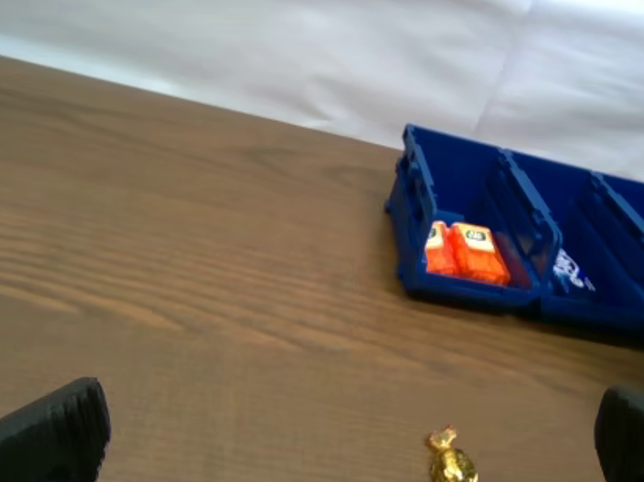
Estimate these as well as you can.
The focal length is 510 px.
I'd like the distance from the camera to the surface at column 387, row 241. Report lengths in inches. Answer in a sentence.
The surface at column 387, row 241 has a depth from the camera of 17.7 inches.

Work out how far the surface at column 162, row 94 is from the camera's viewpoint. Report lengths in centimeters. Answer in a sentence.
The distance from the camera to the surface at column 162, row 94 is 59.4 centimeters.

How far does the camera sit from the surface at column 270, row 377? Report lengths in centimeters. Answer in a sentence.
Seen from the camera, the surface at column 270, row 377 lies at a depth of 30.4 centimeters.

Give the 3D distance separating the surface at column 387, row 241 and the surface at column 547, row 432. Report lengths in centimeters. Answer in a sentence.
The 3D distance between the surface at column 387, row 241 and the surface at column 547, row 432 comes to 19.8 centimeters.

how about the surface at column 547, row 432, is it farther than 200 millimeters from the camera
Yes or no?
Yes

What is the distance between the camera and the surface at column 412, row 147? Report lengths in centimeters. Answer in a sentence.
The surface at column 412, row 147 has a depth from the camera of 43.0 centimeters.

